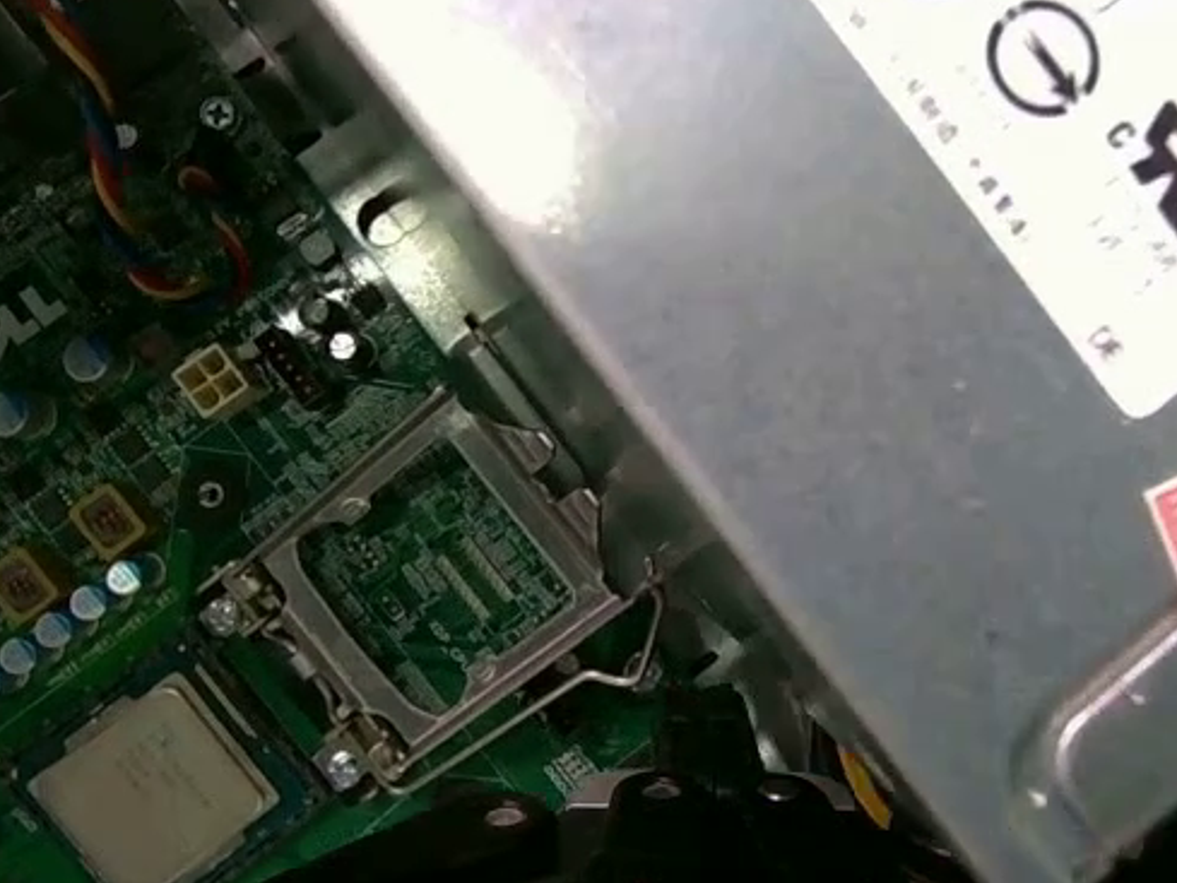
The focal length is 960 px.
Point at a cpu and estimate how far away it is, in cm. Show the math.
Position in the image: (145, 795)
Edge pixels: (79, 853), (229, 733)
Apparent size = √((229 - 79)² + (853 - 733)²) = 192 px
True size ≈ 3.3 cm
Depth = focal length · true size / apparent size = 960 · 3.3 / 192 = 16.5 cm
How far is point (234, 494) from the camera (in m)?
0.177
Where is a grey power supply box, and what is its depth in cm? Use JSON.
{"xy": [903, 263], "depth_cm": 4.5}
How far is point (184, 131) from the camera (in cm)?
17.8
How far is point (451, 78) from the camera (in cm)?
4.3
